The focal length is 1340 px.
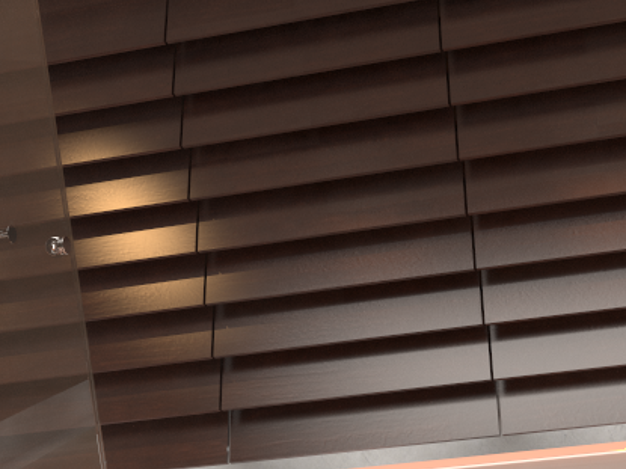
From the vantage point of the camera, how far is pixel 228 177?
4787 millimetres

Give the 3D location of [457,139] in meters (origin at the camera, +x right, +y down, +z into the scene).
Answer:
(0.51, -0.33, 4.68)

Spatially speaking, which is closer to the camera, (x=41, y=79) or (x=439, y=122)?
(x=41, y=79)

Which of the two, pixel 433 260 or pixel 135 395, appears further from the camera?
pixel 135 395

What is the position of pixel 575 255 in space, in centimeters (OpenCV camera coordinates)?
(88, 7, 447)

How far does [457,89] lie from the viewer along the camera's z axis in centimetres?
454

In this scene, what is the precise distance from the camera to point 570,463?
2943 millimetres

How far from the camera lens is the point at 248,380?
4.86 meters

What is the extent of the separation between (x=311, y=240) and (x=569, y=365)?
39.4 inches

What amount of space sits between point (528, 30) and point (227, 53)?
1.09 m

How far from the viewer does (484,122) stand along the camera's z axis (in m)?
4.56

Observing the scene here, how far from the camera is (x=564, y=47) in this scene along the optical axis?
176 inches

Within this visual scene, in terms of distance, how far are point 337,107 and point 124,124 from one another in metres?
0.81

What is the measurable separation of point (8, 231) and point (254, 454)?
2066 mm

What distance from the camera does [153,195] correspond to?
191 inches

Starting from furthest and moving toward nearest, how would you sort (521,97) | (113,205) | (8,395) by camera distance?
(113,205) → (521,97) → (8,395)

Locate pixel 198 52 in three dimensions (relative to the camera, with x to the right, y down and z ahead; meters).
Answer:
(-0.42, -0.66, 4.82)

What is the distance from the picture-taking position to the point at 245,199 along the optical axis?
4.84 metres

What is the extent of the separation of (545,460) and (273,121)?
6.79ft

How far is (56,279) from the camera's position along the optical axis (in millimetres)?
3176

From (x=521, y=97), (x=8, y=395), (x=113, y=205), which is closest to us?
(x=8, y=395)

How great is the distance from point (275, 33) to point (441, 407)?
144 cm

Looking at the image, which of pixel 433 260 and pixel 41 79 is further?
pixel 433 260
